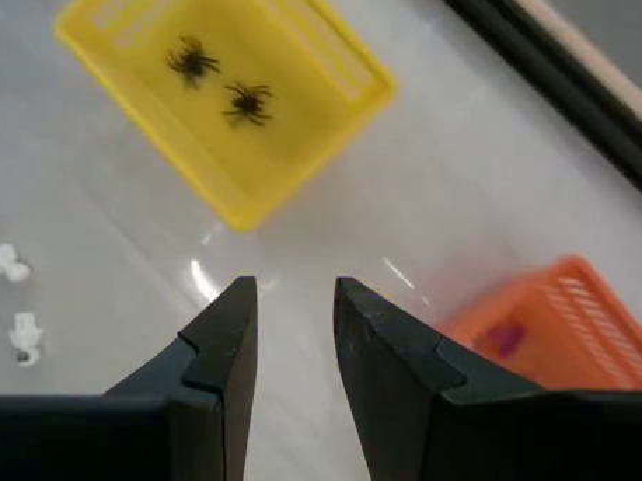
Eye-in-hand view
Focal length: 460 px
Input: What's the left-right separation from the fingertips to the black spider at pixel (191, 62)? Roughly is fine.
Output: 5 centimeters to the left, roughly.
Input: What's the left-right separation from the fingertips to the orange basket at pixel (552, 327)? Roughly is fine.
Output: 17 centimeters to the right, roughly.
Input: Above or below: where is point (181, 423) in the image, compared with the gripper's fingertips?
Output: In the image, point (181, 423) is below the gripper's fingertips.
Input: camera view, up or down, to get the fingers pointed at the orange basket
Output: Move down in the image.
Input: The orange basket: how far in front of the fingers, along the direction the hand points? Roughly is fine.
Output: The orange basket: 14 centimeters.
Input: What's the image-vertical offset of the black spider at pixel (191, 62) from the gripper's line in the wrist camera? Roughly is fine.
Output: Jog 5 centimeters up.
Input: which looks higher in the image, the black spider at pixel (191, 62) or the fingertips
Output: The black spider at pixel (191, 62) is higher in the image.
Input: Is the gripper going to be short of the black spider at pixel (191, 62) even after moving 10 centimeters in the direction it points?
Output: Yes
